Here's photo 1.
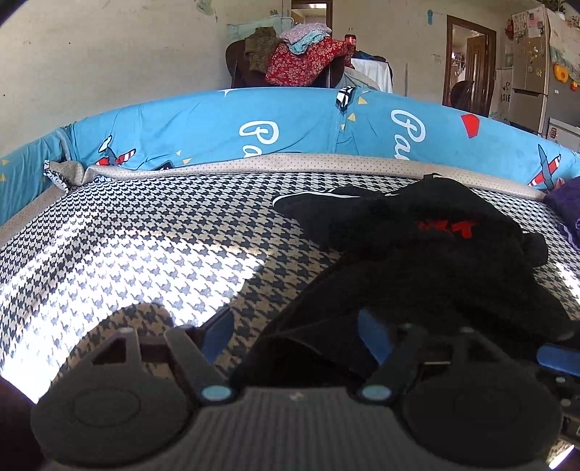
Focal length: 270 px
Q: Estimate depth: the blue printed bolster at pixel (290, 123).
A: Approx. 0.509 m.
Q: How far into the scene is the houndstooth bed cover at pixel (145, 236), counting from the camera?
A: Approx. 0.346 m.
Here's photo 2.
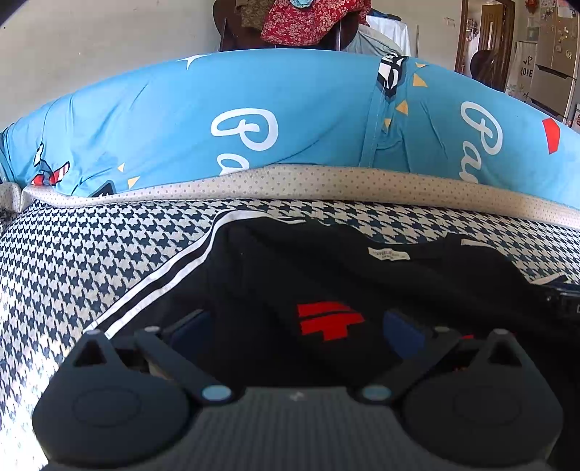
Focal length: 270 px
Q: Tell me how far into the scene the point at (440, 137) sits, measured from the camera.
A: Approx. 0.289 m.
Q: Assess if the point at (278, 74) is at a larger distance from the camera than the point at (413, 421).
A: Yes.
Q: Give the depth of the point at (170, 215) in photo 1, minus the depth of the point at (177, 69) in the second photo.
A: 0.126 m.
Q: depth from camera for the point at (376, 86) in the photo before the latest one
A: Approx. 1.106 m.
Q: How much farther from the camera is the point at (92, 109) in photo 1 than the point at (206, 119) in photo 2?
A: 0.345 m.
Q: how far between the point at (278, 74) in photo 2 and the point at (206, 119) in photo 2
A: Approx. 0.102 m.
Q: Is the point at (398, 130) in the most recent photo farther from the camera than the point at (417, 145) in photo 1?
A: No.
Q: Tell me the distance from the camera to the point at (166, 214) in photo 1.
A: Approx. 0.393 m.
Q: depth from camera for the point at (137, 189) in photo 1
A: Approx. 0.470 m.
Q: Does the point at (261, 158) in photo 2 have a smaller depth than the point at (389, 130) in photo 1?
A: Yes.
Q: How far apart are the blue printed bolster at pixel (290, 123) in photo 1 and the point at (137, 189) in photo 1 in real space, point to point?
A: Approx. 0.341 m.
